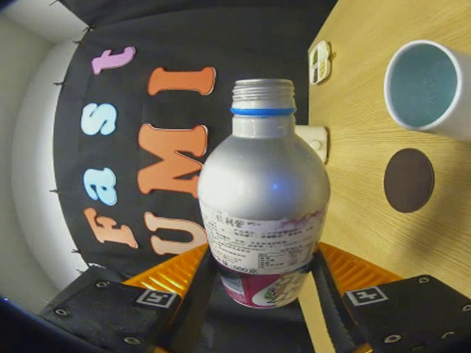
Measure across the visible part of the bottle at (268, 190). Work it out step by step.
Real size ≈ 5.6 cm
Opposite edges: (200, 207), (327, 177)
Apparent size = sqrt((327 - 200)^2 + (207 - 177)^2) = 130 px
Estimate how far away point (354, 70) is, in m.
0.341
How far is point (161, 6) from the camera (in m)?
0.687
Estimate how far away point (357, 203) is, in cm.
33.4
